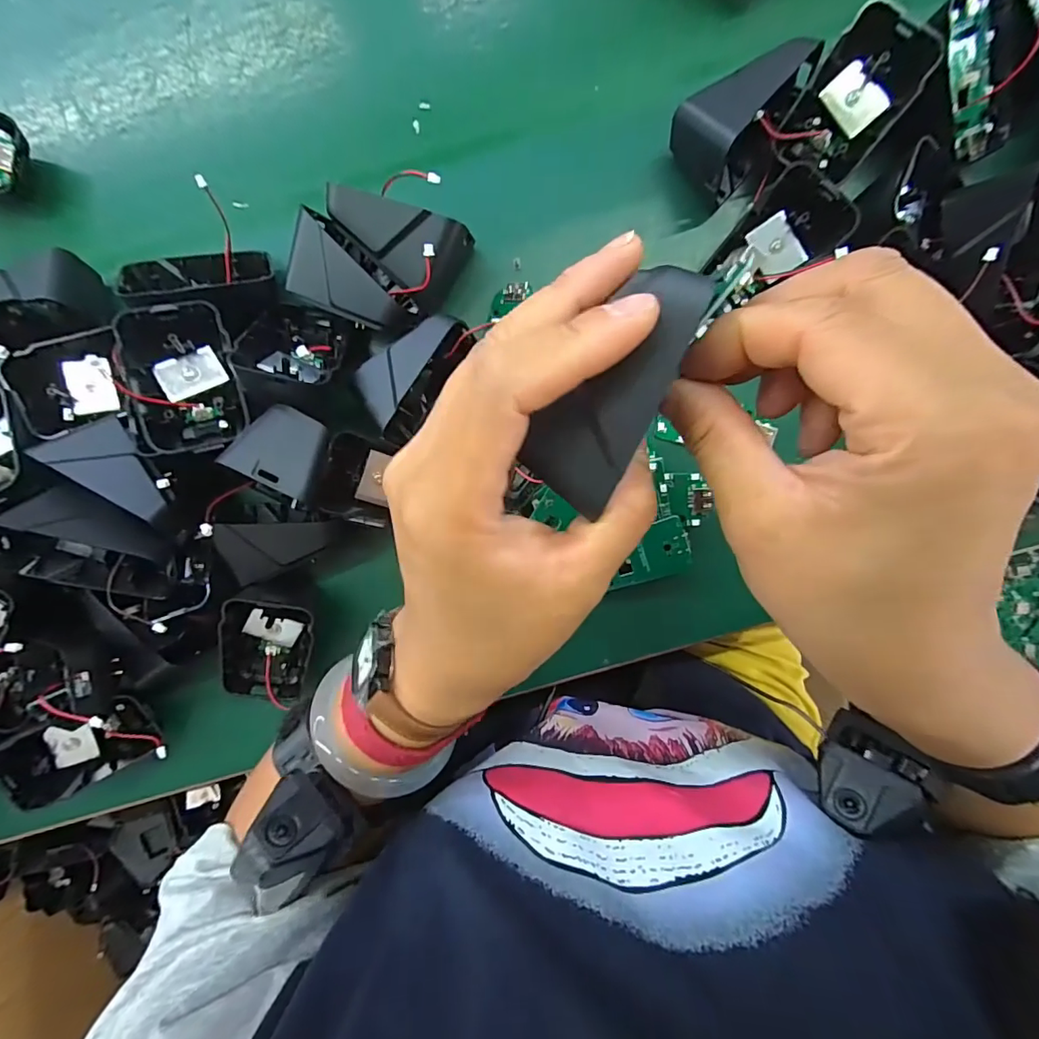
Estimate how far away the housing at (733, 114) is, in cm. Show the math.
Edge pixels: (819, 40), (691, 185)
Actual size: about 9.8 cm
Apparent size = sqrt((819 - 691)^2 + (185 - 40)^2) = 193 px
Focal length: about 500 px
Distance = focal length * actual size / apparent size = 500 * 9.8 / 193 = 25.4 cm
